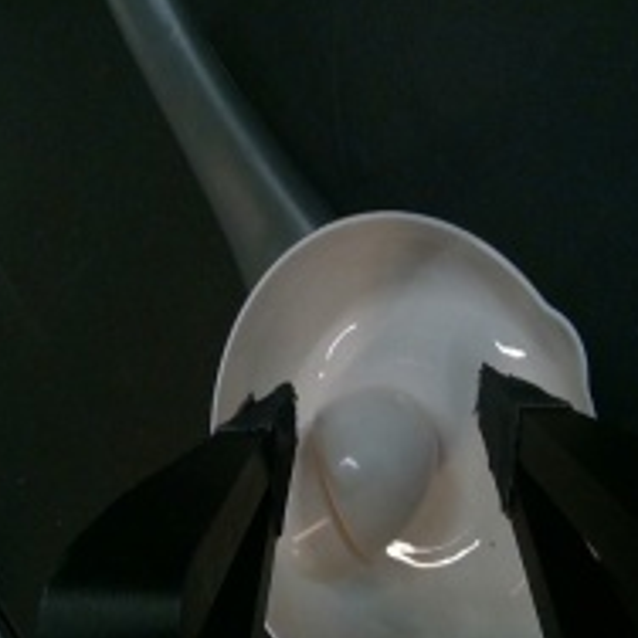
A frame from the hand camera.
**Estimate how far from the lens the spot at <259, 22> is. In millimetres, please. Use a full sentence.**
Relative to the camera, the spot at <259, 22> sits at a depth of 187 mm.

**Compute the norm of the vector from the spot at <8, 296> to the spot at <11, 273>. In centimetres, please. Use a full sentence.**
Taking depth into account, the spot at <8, 296> and the spot at <11, 273> are 0.8 cm apart.

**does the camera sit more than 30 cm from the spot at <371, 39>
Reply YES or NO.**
NO

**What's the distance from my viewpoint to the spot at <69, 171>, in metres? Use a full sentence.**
Along the camera's viewing axis, the spot at <69, 171> is 0.224 m out.

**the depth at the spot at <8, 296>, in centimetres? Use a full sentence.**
The camera sees the spot at <8, 296> at a depth of 24.5 cm.

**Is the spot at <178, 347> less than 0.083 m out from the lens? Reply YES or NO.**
NO

